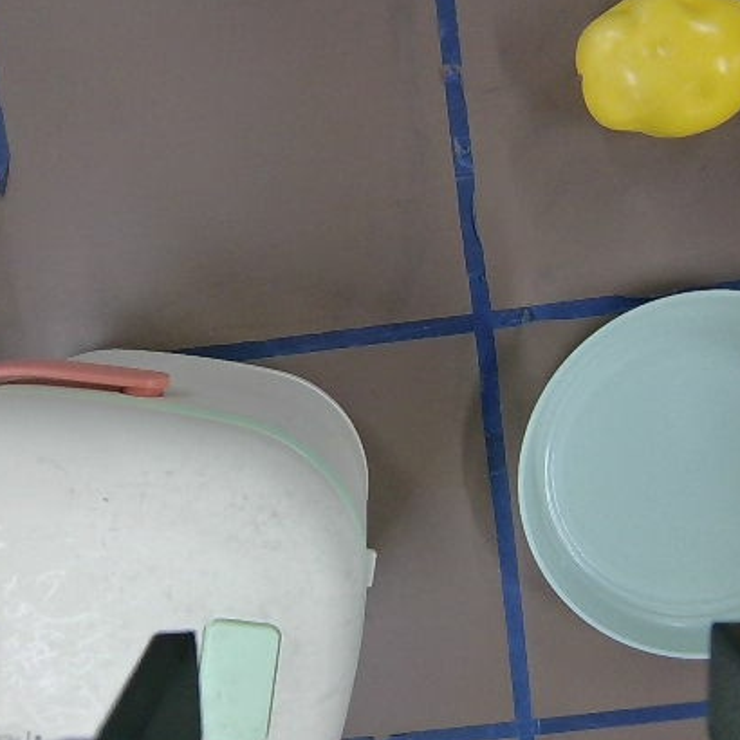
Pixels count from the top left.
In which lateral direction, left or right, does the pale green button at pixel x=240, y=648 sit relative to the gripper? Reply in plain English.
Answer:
With the gripper as reference, the pale green button at pixel x=240, y=648 sits to the left.
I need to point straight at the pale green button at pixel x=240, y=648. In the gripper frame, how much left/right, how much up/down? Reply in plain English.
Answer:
Aligning the claw with the pale green button at pixel x=240, y=648 in the gripper's own frame takes 6.2 cm left and 5.8 cm down.
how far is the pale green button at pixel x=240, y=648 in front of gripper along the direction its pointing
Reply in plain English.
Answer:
Projected onto the approach axis, the distance from the fingertips to the pale green button at pixel x=240, y=648 comes to 12.1 cm.
